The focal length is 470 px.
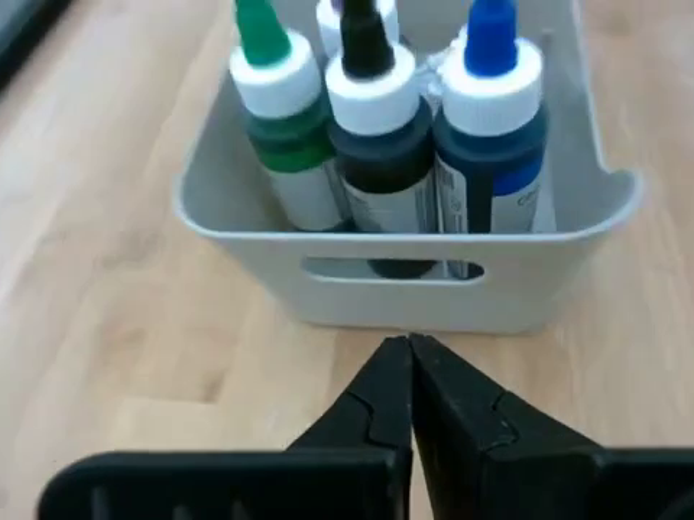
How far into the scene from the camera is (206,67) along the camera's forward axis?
0.332 meters

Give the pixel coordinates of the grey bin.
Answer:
(386,280)

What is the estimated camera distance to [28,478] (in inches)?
7.82

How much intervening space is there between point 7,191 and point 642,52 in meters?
0.392

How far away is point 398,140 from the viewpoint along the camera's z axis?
14.2 cm

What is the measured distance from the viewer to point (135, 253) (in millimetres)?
254

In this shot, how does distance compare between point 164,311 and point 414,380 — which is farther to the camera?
point 164,311

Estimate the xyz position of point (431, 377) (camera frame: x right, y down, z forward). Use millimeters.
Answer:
(15, 21, 82)

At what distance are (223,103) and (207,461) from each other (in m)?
0.160

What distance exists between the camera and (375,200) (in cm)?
15.7

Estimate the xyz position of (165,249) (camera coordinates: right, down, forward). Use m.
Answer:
(-0.096, -0.006, 0.251)

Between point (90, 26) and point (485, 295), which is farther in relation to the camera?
point (90, 26)

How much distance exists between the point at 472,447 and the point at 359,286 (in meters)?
0.107

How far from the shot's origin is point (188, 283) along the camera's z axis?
0.236 metres

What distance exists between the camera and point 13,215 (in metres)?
0.290

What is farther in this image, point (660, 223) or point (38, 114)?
point (38, 114)

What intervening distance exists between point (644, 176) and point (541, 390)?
11.7 centimetres

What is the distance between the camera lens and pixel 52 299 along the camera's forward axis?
24.8cm
